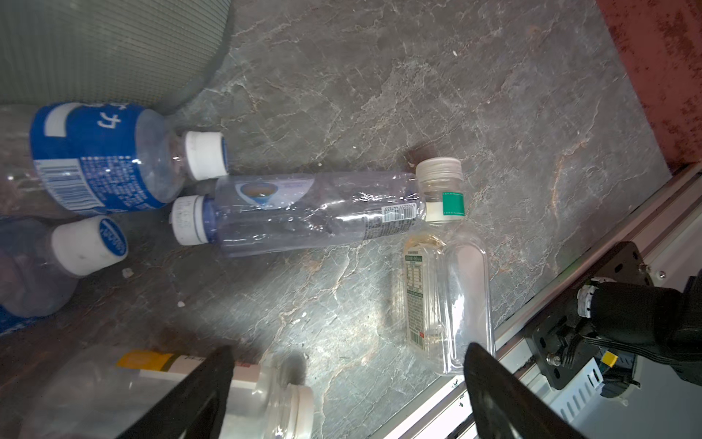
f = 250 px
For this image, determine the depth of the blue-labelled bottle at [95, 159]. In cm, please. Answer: 13
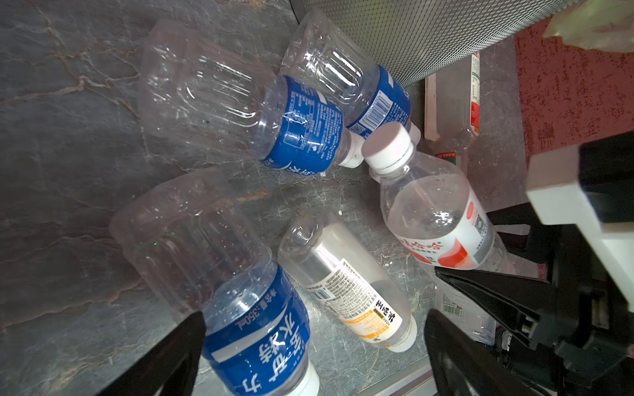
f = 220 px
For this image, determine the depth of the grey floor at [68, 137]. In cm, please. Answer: 13
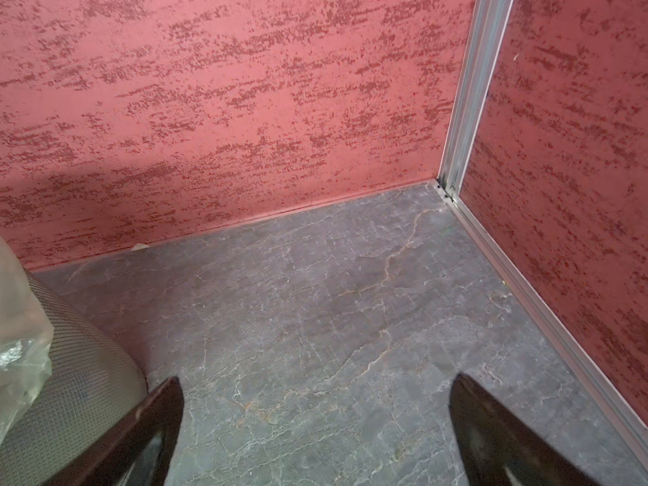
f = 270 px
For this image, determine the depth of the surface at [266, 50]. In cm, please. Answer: 35
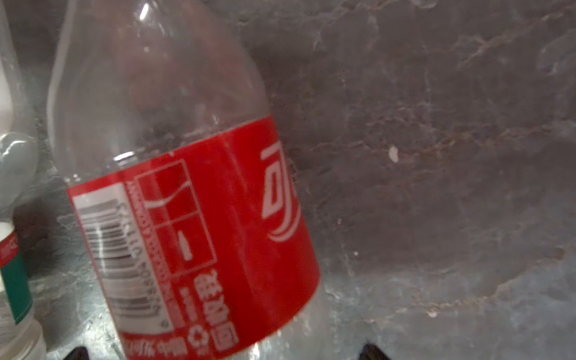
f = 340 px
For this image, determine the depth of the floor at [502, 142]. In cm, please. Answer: 15
